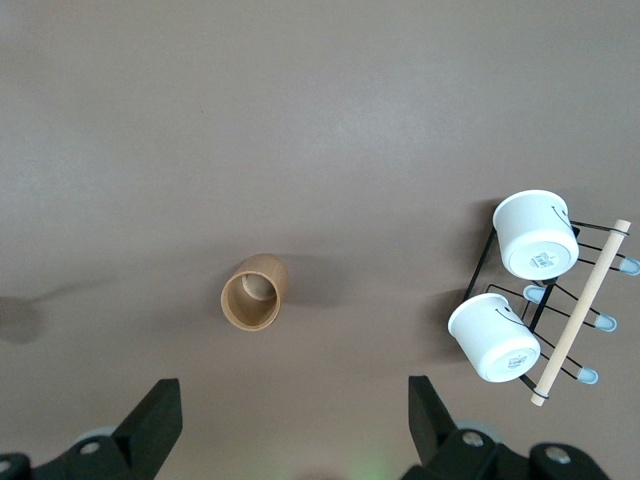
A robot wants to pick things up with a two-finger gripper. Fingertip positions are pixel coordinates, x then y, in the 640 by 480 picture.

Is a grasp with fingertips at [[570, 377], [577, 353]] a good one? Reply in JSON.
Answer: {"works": true}

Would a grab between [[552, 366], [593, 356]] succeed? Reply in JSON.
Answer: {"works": true}

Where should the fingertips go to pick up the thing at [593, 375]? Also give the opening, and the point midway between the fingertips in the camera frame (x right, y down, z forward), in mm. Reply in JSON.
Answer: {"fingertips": [[570, 378], [578, 351]], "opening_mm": 40, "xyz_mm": [346, 170, 527]}

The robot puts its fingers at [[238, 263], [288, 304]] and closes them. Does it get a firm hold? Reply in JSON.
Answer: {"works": true}

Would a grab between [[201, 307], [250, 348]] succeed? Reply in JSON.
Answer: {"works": false, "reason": "misses"}

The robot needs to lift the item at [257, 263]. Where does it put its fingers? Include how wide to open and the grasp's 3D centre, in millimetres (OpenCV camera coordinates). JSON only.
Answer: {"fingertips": [[238, 264], [288, 289]], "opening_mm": 90, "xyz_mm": [-95, 58, 626]}

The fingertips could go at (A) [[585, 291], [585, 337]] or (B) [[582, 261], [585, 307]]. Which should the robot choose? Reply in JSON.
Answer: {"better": "A", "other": "finger_hits_object"}

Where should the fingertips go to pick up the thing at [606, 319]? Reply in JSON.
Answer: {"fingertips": [[583, 328], [596, 301]]}

